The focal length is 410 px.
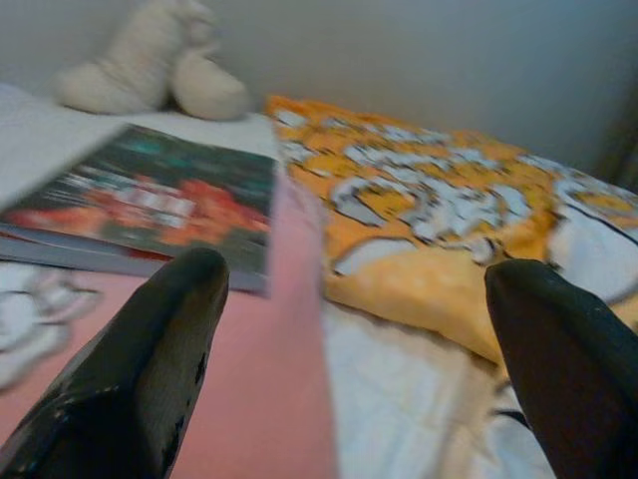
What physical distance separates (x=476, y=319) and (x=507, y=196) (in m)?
0.496

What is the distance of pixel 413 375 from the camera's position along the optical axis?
328mm

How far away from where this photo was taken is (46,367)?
0.172 m

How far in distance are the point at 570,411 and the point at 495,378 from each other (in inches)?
10.90

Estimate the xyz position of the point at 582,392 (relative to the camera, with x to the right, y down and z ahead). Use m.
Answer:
(0.042, 0.025, 0.066)

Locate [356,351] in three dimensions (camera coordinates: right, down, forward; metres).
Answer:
(0.027, 0.094, 0.347)

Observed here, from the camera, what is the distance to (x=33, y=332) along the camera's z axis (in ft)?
0.594

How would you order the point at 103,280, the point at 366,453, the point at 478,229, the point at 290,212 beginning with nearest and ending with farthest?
the point at 103,280
the point at 366,453
the point at 290,212
the point at 478,229

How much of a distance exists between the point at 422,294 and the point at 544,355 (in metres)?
0.286

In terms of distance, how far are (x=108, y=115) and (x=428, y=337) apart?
3.041ft

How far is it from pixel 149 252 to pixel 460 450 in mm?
224

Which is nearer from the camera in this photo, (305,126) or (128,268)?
(128,268)

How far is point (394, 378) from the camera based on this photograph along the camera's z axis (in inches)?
12.77

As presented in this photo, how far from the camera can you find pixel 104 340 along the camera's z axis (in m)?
0.063

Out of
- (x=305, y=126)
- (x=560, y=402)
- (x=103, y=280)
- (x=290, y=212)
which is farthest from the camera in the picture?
(x=305, y=126)

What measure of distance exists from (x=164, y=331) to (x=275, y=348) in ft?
0.521

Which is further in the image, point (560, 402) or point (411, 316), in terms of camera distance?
point (411, 316)

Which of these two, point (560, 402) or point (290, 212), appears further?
point (290, 212)

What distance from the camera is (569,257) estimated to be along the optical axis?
1.104 ft

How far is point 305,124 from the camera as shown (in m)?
1.084

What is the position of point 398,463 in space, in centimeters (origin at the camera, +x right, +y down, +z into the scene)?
(4.7, 14.3, 26.3)

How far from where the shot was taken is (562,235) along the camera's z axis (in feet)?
1.153

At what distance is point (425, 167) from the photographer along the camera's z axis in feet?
2.856
